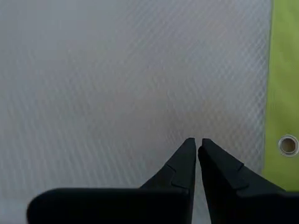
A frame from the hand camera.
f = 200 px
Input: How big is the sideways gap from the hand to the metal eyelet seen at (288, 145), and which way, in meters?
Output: right by 0.061 m
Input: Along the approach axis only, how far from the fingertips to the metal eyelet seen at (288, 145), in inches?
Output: about 0.7 in
